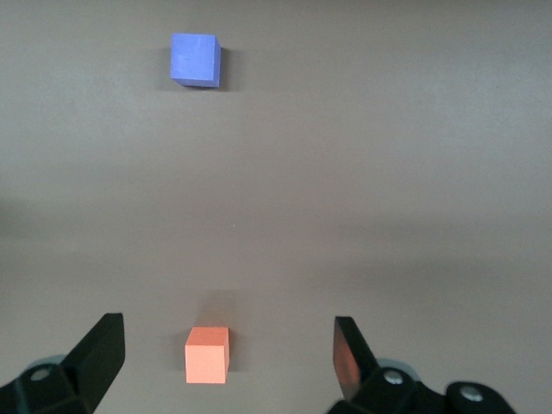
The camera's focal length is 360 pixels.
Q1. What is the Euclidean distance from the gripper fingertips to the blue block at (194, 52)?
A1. 41.2 cm.

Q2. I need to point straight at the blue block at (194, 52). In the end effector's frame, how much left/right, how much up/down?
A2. 6.9 cm left, 20.9 cm up.

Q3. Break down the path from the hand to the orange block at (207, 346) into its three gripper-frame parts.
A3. 5.9 cm left, 21.8 cm down, 35.9 cm forward.

